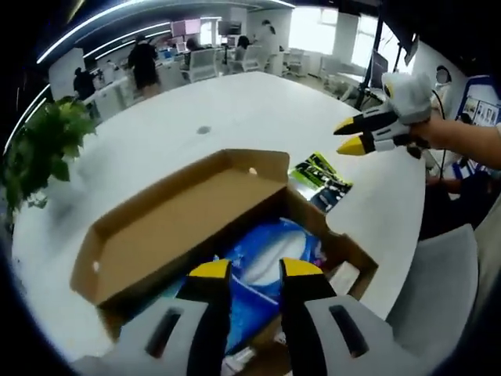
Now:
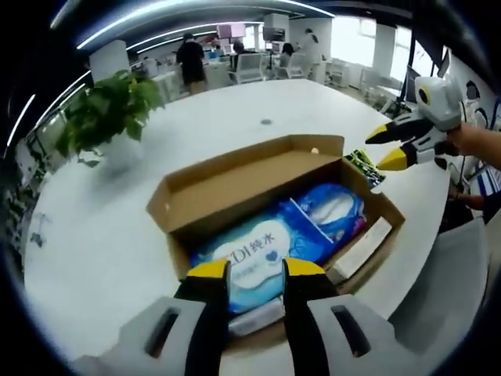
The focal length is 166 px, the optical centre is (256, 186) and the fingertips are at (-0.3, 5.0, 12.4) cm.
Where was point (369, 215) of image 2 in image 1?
[330, 254]
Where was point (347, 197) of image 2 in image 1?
[298, 235]
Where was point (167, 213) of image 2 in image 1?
[97, 275]
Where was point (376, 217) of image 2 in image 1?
[339, 261]
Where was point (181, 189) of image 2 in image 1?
[113, 235]
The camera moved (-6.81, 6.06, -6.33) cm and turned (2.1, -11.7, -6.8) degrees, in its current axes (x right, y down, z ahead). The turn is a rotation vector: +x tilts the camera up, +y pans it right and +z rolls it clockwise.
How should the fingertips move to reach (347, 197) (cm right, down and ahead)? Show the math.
Same point in image 1: (298, 235)
Lens distortion: noticeable, but triangulation still works here
Corrected for the turn = (298, 235) rotated by (-2.1, 11.7, 6.8) degrees = (330, 253)
Shift in y = 253 - 197 = 56 px
Pixels from centre = 253 - 186 = 67 px
Depth = (focal length * move down - pixels from centre * move ahead) / shift = (166 * 6.06 - 67 * (-6.33)) / 56 = (1005.96 - (-424.11)) / 56 = 1430.07 / 56 = 25.5 cm
Right of the camera ≈ 15.6 cm
Down from the camera ≈ 1.9 cm
From the fingertips = (right, down, depth) - fingertips = (15.6, 1.9, 25.5) - (-0.3, 5.0, 12.4) = (15.9, -3.1, 13.1) cm
If I closed now, would that point be between the fingertips? no
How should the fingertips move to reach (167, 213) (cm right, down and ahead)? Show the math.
Same point in image 1: (97, 275)
Lens distortion: too large to triangulate
Depth ≈ 21.7 cm
Right of the camera ≈ -13.1 cm
Down from the camera ≈ 4.0 cm
From the fingertips = (right, down, depth) - fingertips = (-13.1, 4.0, 21.7) - (-0.3, 5.0, 12.4) = (-12.8, -1.0, 9.3) cm
If I closed now, would that point be between the fingertips? no
